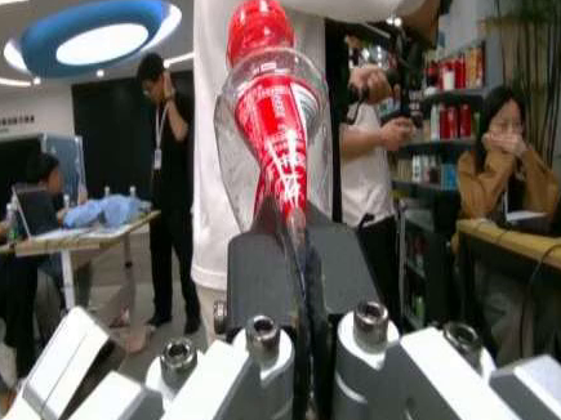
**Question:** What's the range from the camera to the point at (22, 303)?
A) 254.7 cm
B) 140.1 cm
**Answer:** A)

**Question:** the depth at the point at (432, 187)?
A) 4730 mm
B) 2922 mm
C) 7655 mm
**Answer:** B)

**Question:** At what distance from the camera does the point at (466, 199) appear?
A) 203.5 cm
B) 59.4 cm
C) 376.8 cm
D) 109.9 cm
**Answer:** A)

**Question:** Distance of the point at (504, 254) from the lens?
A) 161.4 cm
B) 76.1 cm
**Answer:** A)

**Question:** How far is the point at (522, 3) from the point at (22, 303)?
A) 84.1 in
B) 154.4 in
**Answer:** B)

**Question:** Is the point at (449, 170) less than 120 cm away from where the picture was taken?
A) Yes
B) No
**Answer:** B)

